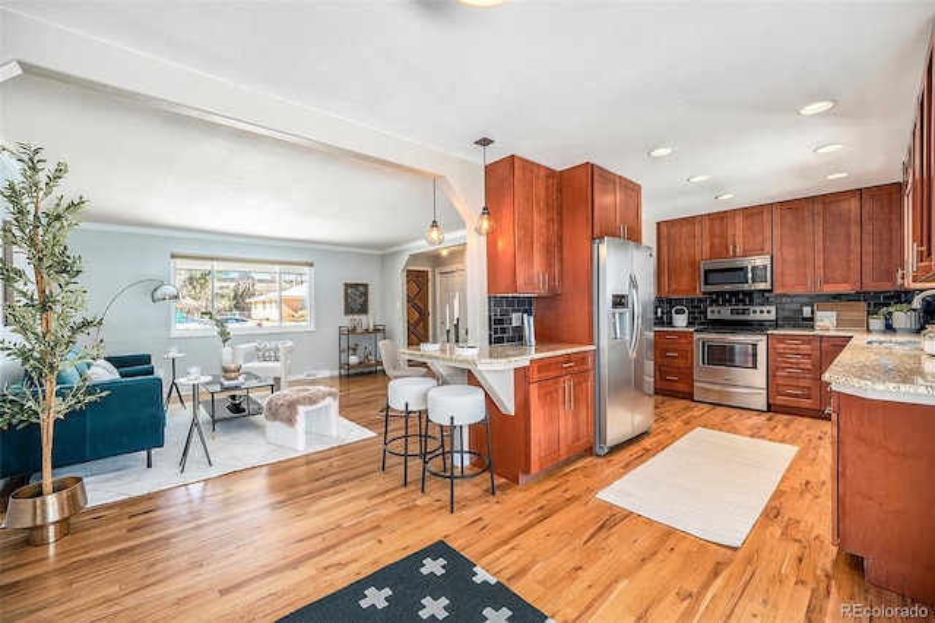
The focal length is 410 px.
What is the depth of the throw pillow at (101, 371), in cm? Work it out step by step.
Edge pixels: (86, 372), (119, 372)
Real size ≈ 30.8 cm
Size in the image = 119 - 86 = 33 px
Distance from the camera = focal length · real size / size in the image = 410 · 30.8 / 33 = 382.7 cm
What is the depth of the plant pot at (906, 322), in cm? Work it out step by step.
Edge pixels: (891, 321), (920, 321)
Real size ≈ 28.7 cm
Size in the image = 920 - 891 = 29 px
Distance from the camera = focal length · real size / size in the image = 410 · 28.7 / 29 = 405.8 cm
